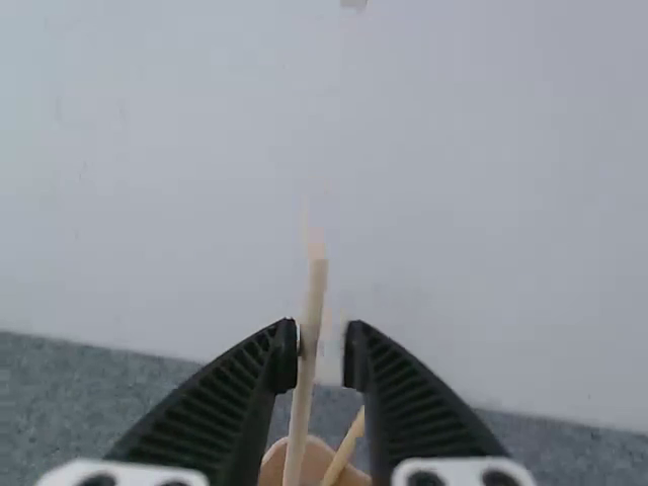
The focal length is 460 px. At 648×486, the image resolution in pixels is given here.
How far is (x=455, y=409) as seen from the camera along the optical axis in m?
0.088

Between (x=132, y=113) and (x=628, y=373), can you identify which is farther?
(x=628, y=373)

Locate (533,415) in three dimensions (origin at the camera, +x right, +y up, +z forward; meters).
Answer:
(0.208, -0.180, 0.479)

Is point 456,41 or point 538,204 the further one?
point 538,204

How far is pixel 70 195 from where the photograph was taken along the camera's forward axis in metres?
0.373

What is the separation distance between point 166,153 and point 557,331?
0.379 metres

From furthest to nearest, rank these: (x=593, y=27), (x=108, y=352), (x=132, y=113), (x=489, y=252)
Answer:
1. (x=108, y=352)
2. (x=489, y=252)
3. (x=132, y=113)
4. (x=593, y=27)

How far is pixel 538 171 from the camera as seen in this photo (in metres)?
0.354

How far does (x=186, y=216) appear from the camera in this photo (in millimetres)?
380

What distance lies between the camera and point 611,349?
43.8cm

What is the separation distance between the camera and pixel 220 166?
35.8 cm

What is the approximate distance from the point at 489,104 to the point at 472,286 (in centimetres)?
15.8

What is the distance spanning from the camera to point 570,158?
349mm

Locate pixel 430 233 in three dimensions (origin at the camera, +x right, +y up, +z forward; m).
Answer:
(0.081, 0.009, 0.382)

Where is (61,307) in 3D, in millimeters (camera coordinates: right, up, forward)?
(-254, -59, 426)

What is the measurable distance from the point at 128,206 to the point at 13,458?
0.204 m

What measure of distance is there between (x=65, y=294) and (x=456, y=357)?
37.2 cm

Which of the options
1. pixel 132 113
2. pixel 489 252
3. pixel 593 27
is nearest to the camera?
pixel 593 27

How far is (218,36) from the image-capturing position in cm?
31.4

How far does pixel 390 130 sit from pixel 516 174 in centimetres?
10.6

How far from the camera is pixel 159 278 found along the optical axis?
16.13 inches

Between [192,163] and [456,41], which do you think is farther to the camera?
[192,163]

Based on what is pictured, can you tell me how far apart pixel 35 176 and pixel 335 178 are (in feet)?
0.784
